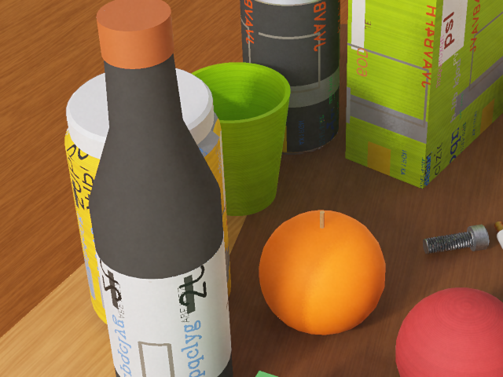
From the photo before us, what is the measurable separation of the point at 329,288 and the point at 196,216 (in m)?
0.124

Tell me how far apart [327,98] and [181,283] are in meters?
0.280

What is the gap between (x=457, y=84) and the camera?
27.58 inches

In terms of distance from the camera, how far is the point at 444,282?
0.644m

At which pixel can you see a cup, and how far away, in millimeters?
(251, 136), 656 millimeters

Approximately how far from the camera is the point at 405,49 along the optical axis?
66.6cm

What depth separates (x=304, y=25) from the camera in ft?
2.265

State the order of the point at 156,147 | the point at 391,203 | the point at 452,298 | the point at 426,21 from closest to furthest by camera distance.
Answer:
the point at 156,147 < the point at 452,298 < the point at 426,21 < the point at 391,203

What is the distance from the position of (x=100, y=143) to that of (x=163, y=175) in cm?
8.6

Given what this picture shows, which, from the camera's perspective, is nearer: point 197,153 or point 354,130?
point 197,153

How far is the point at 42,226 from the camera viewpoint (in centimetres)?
105.8

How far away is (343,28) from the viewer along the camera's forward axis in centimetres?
89.6

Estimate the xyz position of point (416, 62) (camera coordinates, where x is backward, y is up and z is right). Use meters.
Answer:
(-0.666, 0.077, 0.101)

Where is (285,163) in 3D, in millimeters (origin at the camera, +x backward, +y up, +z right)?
(-746, 17, 23)

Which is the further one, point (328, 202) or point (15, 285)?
point (15, 285)

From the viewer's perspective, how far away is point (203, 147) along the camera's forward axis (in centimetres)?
55.5

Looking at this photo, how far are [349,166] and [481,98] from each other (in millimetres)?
101

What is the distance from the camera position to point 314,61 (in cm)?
70.9
